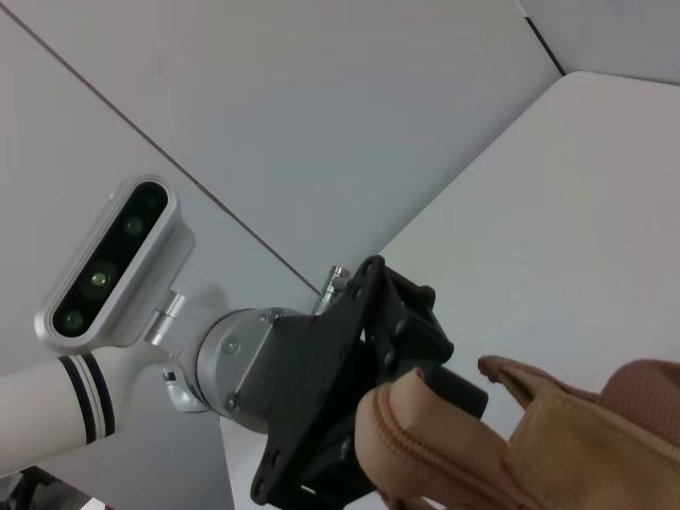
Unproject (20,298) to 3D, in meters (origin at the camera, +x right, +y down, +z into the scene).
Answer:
(-0.358, 0.045, 0.712)

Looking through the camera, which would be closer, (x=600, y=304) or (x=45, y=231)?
(x=600, y=304)

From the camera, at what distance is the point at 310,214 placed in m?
0.777

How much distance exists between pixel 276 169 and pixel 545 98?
0.330 m

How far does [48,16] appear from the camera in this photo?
2.044 feet

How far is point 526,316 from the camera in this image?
1.812 feet

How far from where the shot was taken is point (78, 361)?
0.443 meters

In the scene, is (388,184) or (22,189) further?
(388,184)

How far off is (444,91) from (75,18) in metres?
0.405

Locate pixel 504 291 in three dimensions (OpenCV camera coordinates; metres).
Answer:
(0.145, 0.032, 0.593)

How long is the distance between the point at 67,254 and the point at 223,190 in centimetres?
18.2

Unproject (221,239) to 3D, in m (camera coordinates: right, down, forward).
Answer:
(-0.147, -0.020, 0.754)

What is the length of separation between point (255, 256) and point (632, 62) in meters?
0.464

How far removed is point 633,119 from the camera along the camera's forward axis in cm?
62.8

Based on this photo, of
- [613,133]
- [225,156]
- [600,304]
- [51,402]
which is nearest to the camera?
[51,402]

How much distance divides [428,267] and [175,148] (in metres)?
0.304

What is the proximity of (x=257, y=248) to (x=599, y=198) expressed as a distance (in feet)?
1.263

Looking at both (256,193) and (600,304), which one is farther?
(256,193)

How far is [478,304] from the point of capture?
1.986ft

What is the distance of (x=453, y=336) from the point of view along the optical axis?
599 mm

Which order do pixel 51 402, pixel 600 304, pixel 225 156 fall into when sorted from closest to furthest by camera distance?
pixel 51 402
pixel 600 304
pixel 225 156

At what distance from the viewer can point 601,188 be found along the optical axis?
0.593 meters

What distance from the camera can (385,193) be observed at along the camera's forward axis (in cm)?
79.4
